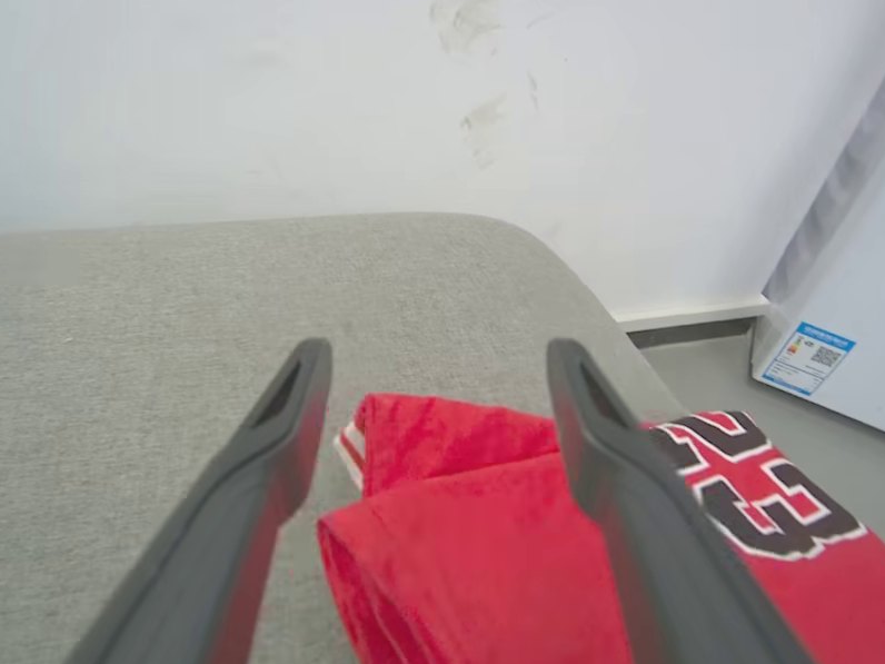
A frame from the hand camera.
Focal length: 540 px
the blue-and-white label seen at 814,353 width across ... 0.08 m
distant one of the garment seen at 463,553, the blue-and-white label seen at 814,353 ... the blue-and-white label
